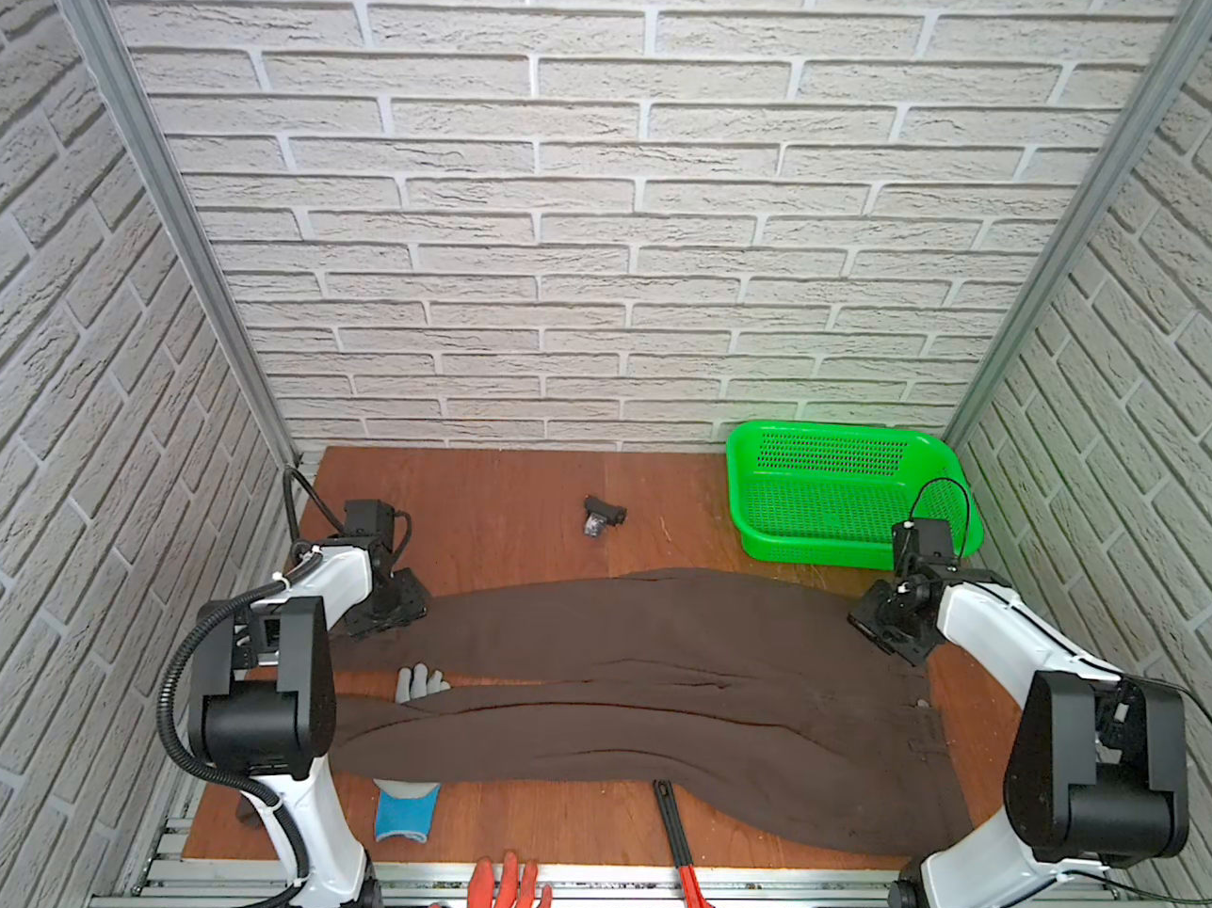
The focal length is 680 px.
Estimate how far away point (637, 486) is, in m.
1.22
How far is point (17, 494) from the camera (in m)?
0.66
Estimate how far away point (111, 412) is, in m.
0.80
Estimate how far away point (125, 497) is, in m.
0.82
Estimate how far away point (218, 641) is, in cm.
52.5
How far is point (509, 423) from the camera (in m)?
1.22
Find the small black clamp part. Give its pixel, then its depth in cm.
(598, 515), 114.1 cm
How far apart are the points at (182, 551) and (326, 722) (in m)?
0.55
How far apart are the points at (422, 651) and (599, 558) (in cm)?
31.3
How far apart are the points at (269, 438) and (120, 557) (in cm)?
43.2
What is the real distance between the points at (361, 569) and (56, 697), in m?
0.35
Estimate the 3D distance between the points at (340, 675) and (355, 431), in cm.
47.8
